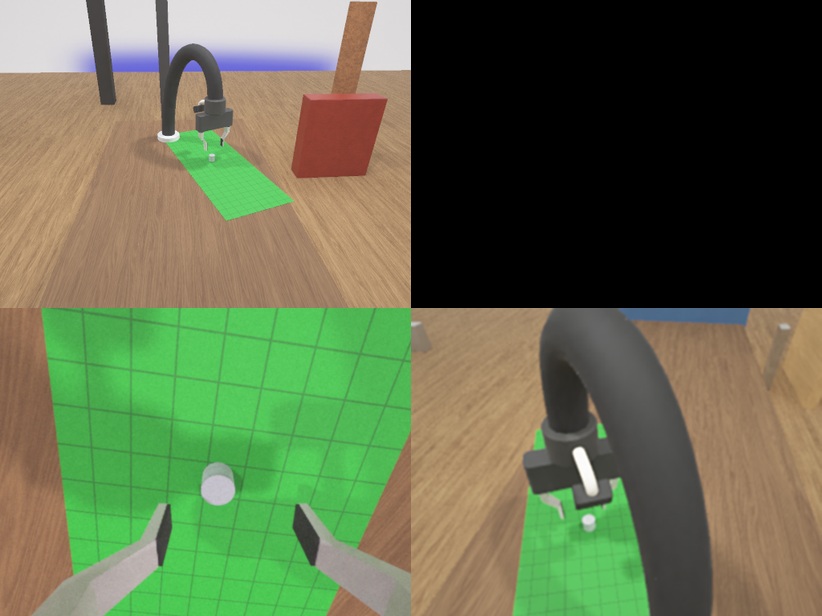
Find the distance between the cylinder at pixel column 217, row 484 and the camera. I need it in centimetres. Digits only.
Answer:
15.6
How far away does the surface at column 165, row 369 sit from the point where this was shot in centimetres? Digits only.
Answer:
15.2
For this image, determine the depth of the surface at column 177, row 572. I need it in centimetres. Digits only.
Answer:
21.2
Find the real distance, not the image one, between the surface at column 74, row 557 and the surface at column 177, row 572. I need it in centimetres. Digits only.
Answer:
8.5
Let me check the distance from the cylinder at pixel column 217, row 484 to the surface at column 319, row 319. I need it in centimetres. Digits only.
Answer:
10.9
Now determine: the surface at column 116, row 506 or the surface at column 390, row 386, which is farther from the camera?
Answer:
surface at column 116, row 506
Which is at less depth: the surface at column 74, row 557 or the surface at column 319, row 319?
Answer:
surface at column 319, row 319
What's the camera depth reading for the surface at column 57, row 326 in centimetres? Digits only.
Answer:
14.7
